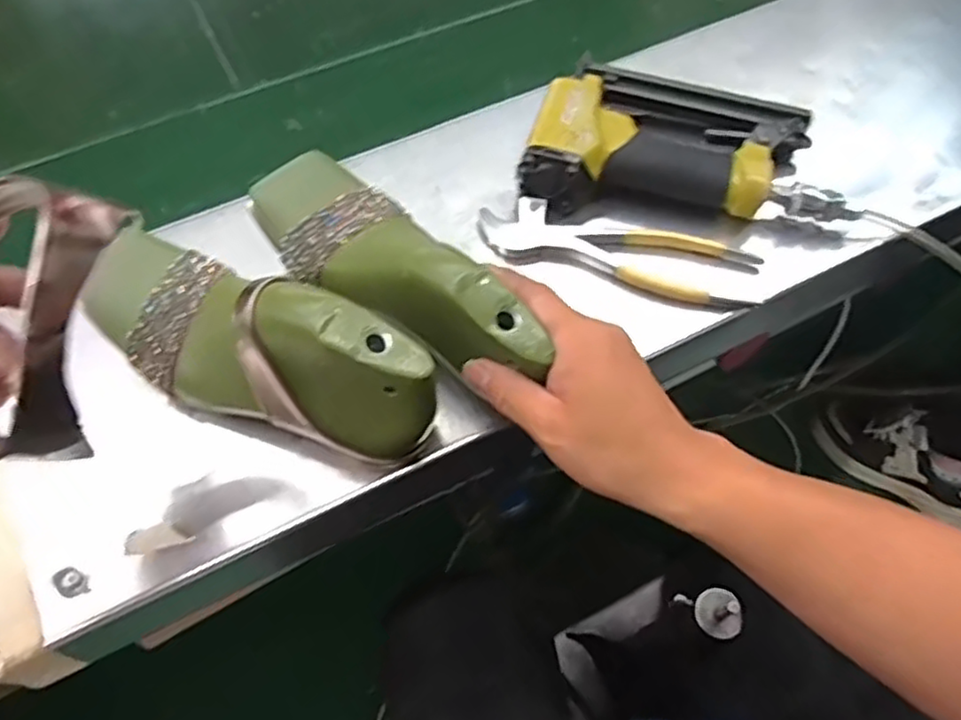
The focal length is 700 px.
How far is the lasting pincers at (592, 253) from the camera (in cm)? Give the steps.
Endpoints: (480, 237), (757, 303)
Real size ≈ 19.8 cm
Size in the image = √((757 − 480)² + (303 − 237)²) = 285 px
Distance = focal length × real size ÷ size in the image = 700 × 19.8 ÷ 285 = 48.6 cm
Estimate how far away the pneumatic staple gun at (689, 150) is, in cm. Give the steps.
Endpoints: (519, 193), (843, 197)
Real size ≈ 23.7 cm
Size in the image = √((843 − 519)² + (197 − 193)²) = 324 px
Distance = focal length × real size ÷ size in the image = 700 × 23.7 ÷ 324 = 51.2 cm
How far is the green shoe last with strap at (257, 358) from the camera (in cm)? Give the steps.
Endpoints: (82, 286), (435, 411)
Real size ≈ 21.1 cm
Size in the image = √((435 − 82)² + (411 − 286)²) = 374 px
Distance = focal length × real size ÷ size in the image = 700 × 21.1 ÷ 374 = 39.5 cm
